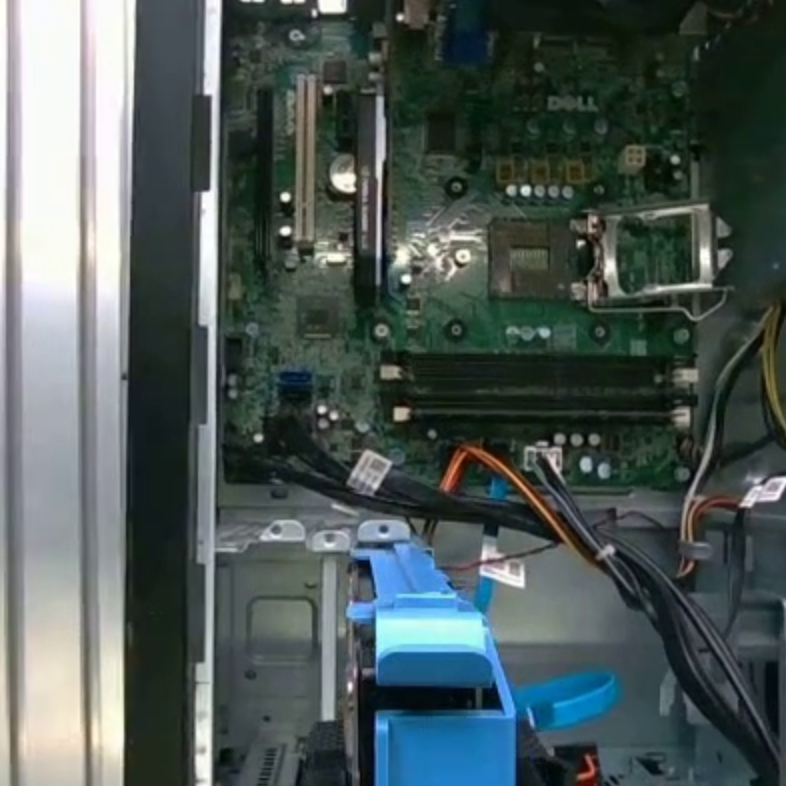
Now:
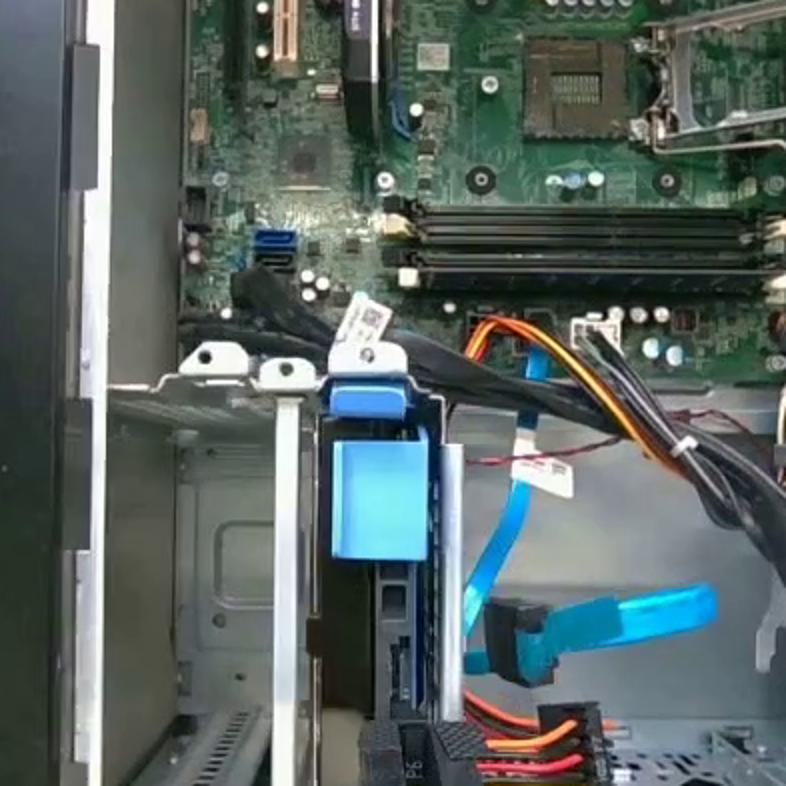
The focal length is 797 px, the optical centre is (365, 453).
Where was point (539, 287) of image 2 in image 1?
[501, 419]
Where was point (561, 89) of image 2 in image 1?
[518, 259]
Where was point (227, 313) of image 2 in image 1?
[258, 437]
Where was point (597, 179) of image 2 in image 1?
[545, 331]
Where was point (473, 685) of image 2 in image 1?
hidden
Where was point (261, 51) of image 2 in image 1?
[284, 231]
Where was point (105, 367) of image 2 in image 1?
[212, 539]
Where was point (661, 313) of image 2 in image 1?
[593, 438]
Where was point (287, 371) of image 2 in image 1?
[330, 539]
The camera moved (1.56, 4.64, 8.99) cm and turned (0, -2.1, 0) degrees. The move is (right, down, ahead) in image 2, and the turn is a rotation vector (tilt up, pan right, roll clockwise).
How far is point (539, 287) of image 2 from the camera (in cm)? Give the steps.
In image 1: (501, 419)
Lens distortion: small
Without the rotation = (501, 419) rotated by (0, 2.1, 0) degrees = (531, 419)
Shift in y = 419 - 287 = 132 px
Pixels from centre = 419 - 453 = -34 px
Depth = (focal length * move down - pixels from centre * move ahead) / shift = (797 * 4.64 - (-34) * 8.99) / 132 = (3698.08 - (-305.66)) / 132 = 4003.74 / 132 = 30.3 cm
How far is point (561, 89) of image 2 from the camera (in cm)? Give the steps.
In image 1: (518, 259)
Lens distortion: small
Without the rotation = (518, 259) rotated by (0, 2.1, 0) degrees = (549, 257)
Shift in y = 257 - 89 = 168 px
Pixels from centre = 257 - 453 = -196 px
Depth = (focal length * move down - pixels from centre * move ahead) / shift = (797 * 4.64 - (-196) * 8.99) / 168 = (3698.08 - (-1762.04)) / 168 = 5460.12 / 168 = 32.5 cm
